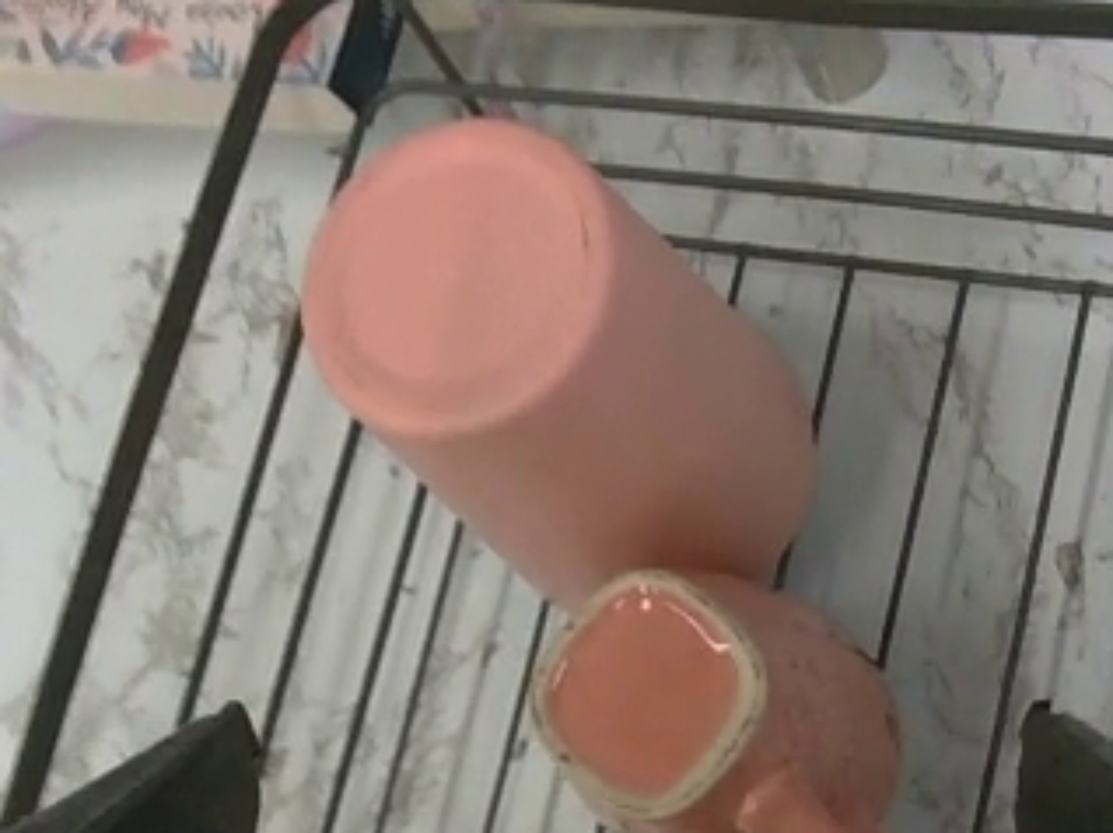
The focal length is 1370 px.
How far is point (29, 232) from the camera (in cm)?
47.7
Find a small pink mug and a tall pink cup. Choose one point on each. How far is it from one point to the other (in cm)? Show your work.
Small pink mug: at (708, 712), depth ~ 25.1 cm
Tall pink cup: at (505, 327), depth ~ 23.4 cm
Gap across the image ~ 7.6 cm
Depth gap = 25.1 - 23.4 = 1.7 cm
Straight-line distance = sqrt(gap across the image**2 + depth gap**2) = sqrt(7.6**2 + 1.7**2) = 7.8 cm
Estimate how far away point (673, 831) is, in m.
0.252
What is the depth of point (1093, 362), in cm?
35.6
